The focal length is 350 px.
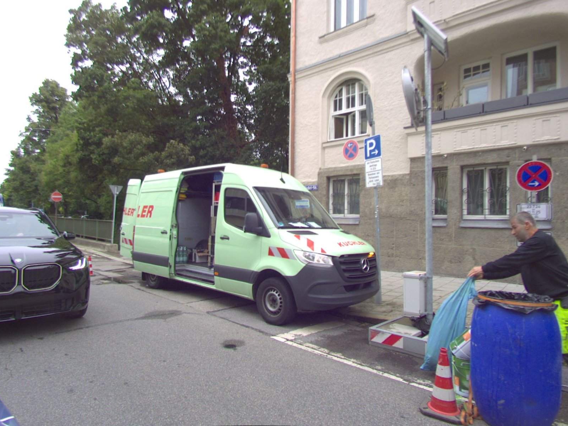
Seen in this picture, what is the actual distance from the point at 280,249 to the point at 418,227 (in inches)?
230

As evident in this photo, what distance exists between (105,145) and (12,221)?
13646 millimetres

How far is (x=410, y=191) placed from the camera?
9.88 meters

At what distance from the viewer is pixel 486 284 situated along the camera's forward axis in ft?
27.4

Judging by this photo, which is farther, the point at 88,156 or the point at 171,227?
the point at 88,156

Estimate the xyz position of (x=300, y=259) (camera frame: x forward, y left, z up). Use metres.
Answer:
(5.01, -0.22, -0.63)

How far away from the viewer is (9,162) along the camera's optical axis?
213ft

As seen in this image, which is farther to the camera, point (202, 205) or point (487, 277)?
point (487, 277)

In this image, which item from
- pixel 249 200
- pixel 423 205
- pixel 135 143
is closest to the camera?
pixel 249 200

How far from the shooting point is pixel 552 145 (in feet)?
26.2

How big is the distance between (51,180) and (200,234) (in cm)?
2775

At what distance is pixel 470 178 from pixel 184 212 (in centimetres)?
700

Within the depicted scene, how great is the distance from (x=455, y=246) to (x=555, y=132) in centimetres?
311

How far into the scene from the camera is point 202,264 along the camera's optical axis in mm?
7410

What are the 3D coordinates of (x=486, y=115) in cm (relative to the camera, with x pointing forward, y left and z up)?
(873, -476, 223)

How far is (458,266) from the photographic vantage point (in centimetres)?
913

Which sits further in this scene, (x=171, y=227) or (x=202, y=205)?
(x=202, y=205)

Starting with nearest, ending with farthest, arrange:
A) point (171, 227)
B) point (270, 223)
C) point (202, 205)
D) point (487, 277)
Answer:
point (270, 223)
point (171, 227)
point (202, 205)
point (487, 277)

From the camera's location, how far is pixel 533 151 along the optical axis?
322 inches

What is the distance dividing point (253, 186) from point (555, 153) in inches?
264

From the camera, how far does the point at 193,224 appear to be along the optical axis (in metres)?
7.71

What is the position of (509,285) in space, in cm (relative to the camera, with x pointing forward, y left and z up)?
(823, -496, -156)

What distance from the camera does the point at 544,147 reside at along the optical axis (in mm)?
8083
